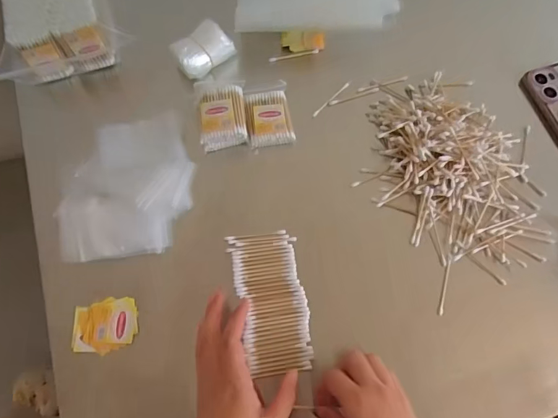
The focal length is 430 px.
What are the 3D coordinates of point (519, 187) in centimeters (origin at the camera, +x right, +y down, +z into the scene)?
(29.3, -2.6, 52.7)

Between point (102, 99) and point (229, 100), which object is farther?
point (102, 99)

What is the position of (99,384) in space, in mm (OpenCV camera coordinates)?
(-189, 184, 453)

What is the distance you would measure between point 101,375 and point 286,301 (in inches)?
8.29

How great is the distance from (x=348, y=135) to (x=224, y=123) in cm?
16.0

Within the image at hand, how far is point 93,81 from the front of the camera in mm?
594

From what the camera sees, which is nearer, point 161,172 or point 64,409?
point 64,409

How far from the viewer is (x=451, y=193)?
19.99 inches

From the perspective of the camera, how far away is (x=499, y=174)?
0.518 m

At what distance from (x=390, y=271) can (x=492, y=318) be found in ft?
0.391

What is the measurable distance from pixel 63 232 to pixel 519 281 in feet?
1.716

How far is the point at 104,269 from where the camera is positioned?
488mm

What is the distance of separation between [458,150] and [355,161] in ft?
0.396

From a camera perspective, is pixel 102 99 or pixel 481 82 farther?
pixel 481 82

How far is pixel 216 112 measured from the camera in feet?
1.712

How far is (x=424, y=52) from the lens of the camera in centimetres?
84.3

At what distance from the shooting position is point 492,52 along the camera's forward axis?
2.458 ft

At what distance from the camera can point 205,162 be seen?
0.532 m

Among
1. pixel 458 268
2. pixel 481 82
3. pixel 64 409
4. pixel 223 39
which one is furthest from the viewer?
pixel 481 82

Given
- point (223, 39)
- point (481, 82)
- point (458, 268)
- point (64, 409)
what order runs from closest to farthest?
point (64, 409), point (458, 268), point (223, 39), point (481, 82)

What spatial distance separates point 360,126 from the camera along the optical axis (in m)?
0.559

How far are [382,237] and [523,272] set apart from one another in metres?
0.162

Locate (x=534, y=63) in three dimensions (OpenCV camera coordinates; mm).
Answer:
(409, -233, 692)
